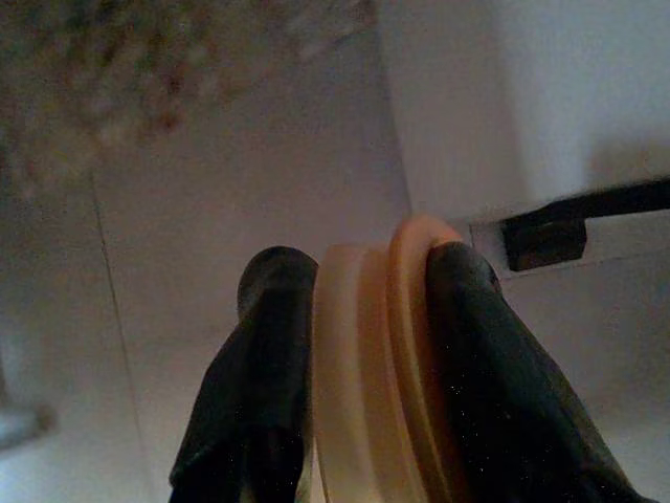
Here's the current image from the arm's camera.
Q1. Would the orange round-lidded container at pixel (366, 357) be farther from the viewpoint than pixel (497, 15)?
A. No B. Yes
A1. A

